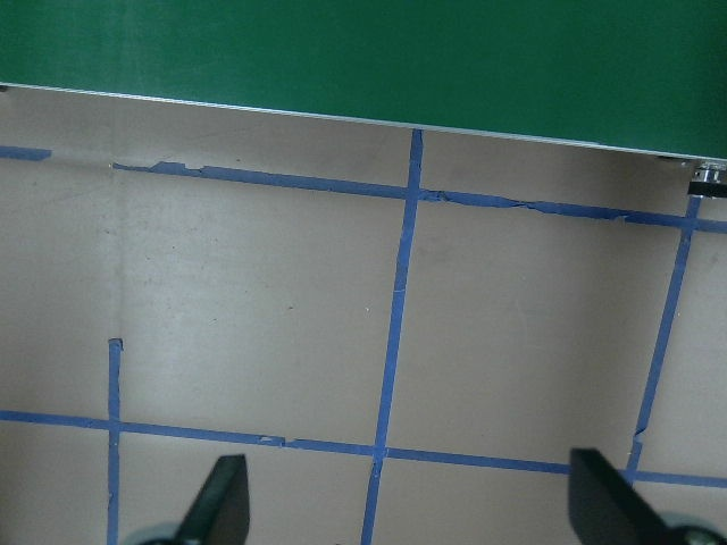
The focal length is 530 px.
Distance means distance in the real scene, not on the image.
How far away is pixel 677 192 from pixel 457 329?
0.725ft

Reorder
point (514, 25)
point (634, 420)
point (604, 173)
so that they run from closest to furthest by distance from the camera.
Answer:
point (514, 25) < point (604, 173) < point (634, 420)

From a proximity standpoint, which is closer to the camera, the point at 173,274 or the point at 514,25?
the point at 514,25

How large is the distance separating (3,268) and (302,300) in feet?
0.861

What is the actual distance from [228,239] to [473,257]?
0.212 metres

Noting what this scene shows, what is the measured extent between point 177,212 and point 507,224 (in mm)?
282

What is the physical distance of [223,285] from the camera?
461 millimetres

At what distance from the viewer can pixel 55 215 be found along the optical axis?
1.473ft

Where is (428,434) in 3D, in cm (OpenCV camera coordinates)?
(5.7, 15.2, 49.0)

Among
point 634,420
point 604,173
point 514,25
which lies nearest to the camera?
point 514,25

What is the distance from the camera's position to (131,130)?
43.5 cm

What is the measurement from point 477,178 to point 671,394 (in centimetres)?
27.1

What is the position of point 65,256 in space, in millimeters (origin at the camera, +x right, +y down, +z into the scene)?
(-263, -14, 456)

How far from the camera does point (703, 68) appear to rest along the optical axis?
363 millimetres

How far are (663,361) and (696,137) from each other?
21.0 centimetres

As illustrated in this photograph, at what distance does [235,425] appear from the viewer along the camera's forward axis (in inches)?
19.20

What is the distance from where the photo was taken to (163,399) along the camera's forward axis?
482 mm

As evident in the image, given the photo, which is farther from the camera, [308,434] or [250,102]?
[308,434]

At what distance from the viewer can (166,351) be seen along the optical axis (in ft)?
1.553

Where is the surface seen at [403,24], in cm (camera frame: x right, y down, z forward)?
(2.4, -16.7, 35.4)

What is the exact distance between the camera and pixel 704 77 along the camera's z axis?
1.193ft

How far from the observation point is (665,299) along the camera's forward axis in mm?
465

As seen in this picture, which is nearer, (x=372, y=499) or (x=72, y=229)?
(x=72, y=229)
